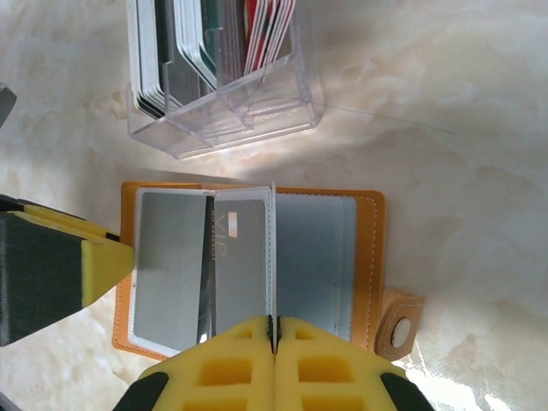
| direct distance the credit cards at (213, 44)–the snap stud at (398, 330) (mm) | 128 |
| the spot at pixel (435, 209) range from camera (mm) | 134 |
| the spot at pixel (479, 151) or the spot at pixel (167, 387) in front | spot at pixel (167, 387) |
